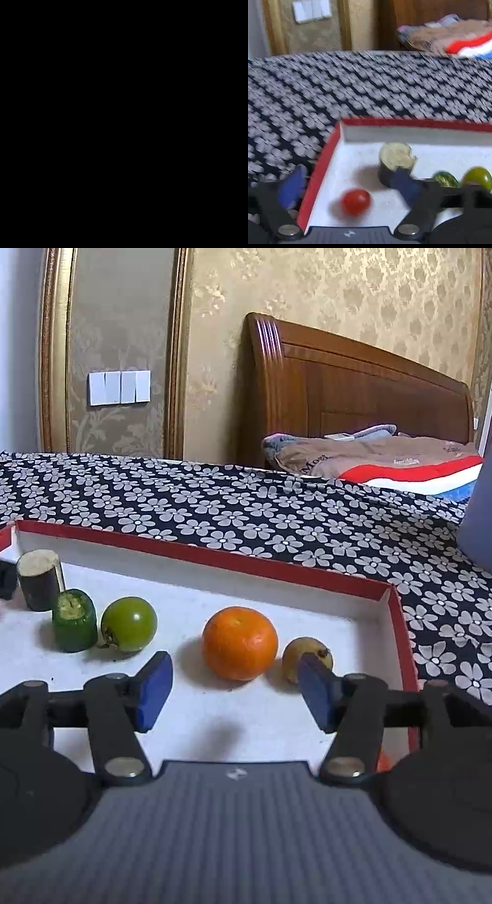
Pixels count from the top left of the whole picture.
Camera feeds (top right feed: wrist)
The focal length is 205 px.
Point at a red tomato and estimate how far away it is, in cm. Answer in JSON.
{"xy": [356, 201], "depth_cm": 16.4}
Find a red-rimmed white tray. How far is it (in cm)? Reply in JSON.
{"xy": [447, 124], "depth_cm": 21.3}
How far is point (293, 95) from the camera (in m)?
0.360
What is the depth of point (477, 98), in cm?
31.6
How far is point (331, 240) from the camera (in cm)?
5.4
